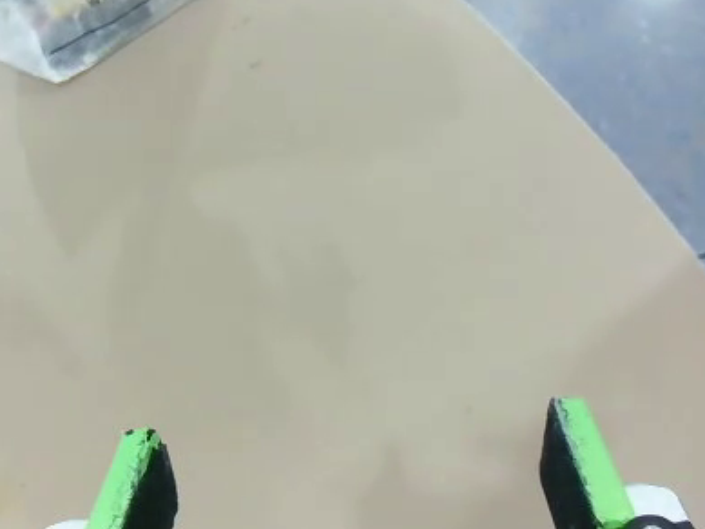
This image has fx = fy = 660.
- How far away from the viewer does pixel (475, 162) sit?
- ~0.510 m
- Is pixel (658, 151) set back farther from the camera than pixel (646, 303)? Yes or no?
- yes
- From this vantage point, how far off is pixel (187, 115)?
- ~0.572 m
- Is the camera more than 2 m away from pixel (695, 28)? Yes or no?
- no
